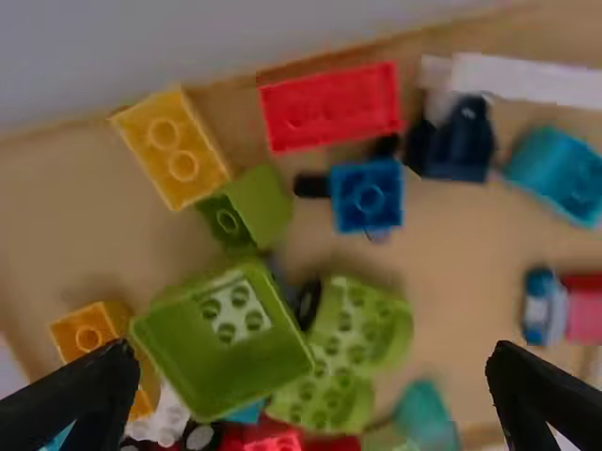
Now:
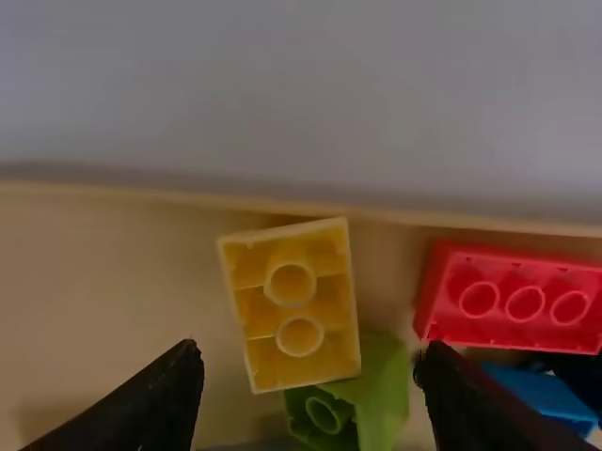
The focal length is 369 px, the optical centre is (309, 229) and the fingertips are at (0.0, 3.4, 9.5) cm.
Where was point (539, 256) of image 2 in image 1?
[327, 74]
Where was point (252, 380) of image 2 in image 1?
[168, 204]
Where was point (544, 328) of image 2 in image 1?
[354, 122]
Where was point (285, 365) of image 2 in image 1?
[185, 189]
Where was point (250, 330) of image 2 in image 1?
[155, 173]
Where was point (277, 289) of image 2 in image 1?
[159, 140]
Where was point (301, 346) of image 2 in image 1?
[188, 173]
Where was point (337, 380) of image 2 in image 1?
[218, 188]
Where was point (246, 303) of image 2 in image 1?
[147, 156]
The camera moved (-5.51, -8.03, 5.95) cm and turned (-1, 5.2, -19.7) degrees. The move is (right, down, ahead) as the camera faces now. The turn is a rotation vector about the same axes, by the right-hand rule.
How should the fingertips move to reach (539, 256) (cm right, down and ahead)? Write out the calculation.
In image 1: (327, 74)
Lens distortion: small
Without the rotation = (327, 74) rotated by (1, -5.2, 19.7) degrees = (346, 77)
Parallax in x = 346 − 539 = -193 px
Pixels from centre = 346 − 309 = 37 px
Depth = (focal length × move right − pixels from centre × move ahead) / parallax = (369 × (-5.51) − 37 × 5.95) / (-193) = (-2033.19 − 220.15) / (-193) = -2253.34 / (-193) = 11.7 cm
Right of the camera = (x − centre x) × depth / focal length = (539 − 309) × 11.7 / 369 = 7.3 cm
Down from the camera = (y − centre y) × depth / focal length = (256 − 229) × 11.7 / 369 = 0.9 cm
From the fingertips = (right, down, depth) − fingertips = (7.3, 0.9, 11.7) − (0.0, 3.4, 9.5) = (7.3, -2.5, 2.2) cm
Between the fingers? no
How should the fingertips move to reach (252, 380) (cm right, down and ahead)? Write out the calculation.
In image 1: (168, 204)
Lens distortion: small
Without the rotation = (168, 204) rotated by (1, -5.2, 19.7) degrees = (147, 143)
Parallax in y = 143 − 380 = -237 px
Pixels from centre = 143 − 229 = -86 px
Depth = (focal length × move down − pixels from centre × move ahead) / parallax = (369 × (-8.03) − (-86) × 5.95) / (-237) = (-2963.07 − (-511.7)) / (-237) = -2451.37 / (-237) = 10.3 cm
Right of the camera = (x − centre x) × depth / focal length = (252 − 309) × 10.3 / 369 = -1.6 cm
Down from the camera = (y − centre y) × depth / focal length = (380 − 229) × 10.3 / 369 = 4.2 cm
From the fingertips = (right, down, depth) − fingertips = (-1.6, 4.2, 10.3) − (0.0, 3.4, 9.5) = (-1.6, 0.8, 0.8) cm
Between the fingers? maybe
